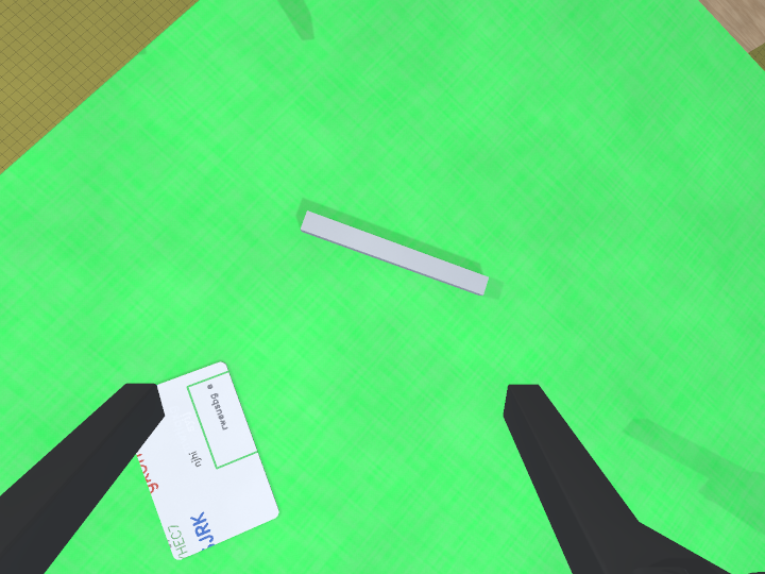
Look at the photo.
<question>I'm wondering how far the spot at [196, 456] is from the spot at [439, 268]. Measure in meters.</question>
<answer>0.160 m</answer>
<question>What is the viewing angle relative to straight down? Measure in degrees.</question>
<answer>9°</answer>
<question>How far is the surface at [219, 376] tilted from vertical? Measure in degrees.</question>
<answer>90°</answer>
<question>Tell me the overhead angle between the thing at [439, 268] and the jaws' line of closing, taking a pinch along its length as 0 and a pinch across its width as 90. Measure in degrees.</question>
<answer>19°</answer>
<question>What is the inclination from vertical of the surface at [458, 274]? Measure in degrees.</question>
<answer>90°</answer>
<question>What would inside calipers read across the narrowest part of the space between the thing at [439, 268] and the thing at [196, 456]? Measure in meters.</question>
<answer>0.080 m</answer>
